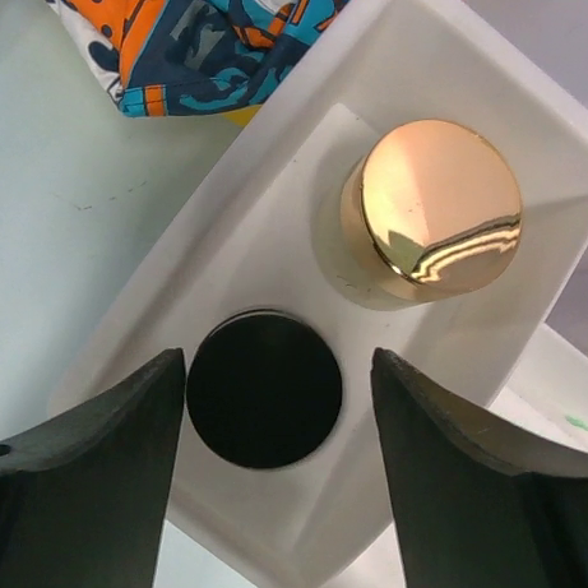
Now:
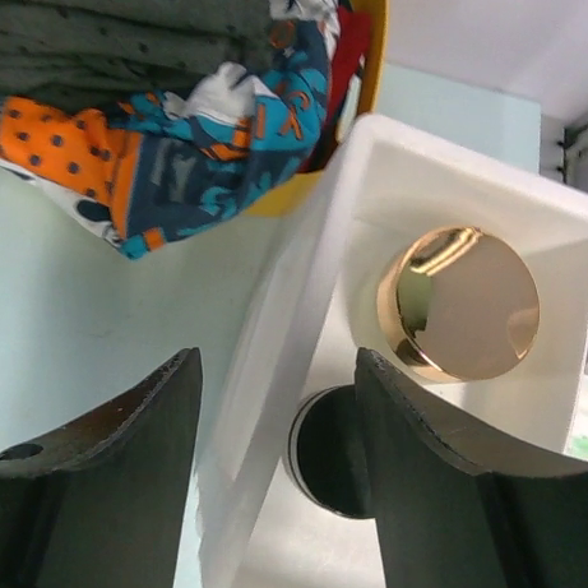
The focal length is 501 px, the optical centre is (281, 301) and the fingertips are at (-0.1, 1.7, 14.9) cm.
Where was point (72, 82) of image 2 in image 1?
out of view
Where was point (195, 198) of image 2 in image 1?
[211, 72]
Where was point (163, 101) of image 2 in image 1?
out of view
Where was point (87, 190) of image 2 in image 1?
[104, 26]
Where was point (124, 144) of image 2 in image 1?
out of view
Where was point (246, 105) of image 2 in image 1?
out of view
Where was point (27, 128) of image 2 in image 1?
out of view
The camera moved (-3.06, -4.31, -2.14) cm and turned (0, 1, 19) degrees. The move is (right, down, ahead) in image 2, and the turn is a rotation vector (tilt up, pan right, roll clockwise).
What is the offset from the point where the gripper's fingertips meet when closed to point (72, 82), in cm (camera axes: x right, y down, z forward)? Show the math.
Match in image 1: out of view, so can't triangulate
Estimated depth ≈ 29.5 cm
Right of the camera ≈ -12.5 cm
Down from the camera ≈ -13.1 cm
From the fingertips = (right, down, depth) - fingertips = (-12.5, -13.1, 29.5) - (-0.1, 1.7, 14.9) = (-12.4, -14.8, 14.6) cm
If I closed now, would that point be between the fingertips? no
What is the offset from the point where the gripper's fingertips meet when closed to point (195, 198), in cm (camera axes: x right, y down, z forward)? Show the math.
Match in image 1: (211, 72)
Lens distortion: small
Corrected for the turn = (211, 72) rotated by (0, -1, -19) degrees = (131, 108)
Shift in y = 108 - 198 = -90 px
Pixels from centre = 108 - 301 = -193 px
Depth = (focal length · move down - pixels from centre · move ahead) / shift = (501 · (-4.31) - (-193) · (-2.14)) / (-90) = (-2159.31 - 413.02) / (-90) = -2572.33 / (-90) = 28.6 cm
Right of the camera = (x - centre x) · depth / focal length = (195 - 281) · 28.6 / 501 = -4.9 cm
Down from the camera = (y - centre y) · depth / focal length = (198 - 301) · 28.6 / 501 = -5.9 cm
From the fingertips = (right, down, depth) - fingertips = (-4.9, -5.9, 28.6) - (-0.1, 1.7, 14.9) = (-4.8, -7.6, 13.7) cm
If I closed now, would that point be between the fingertips? no
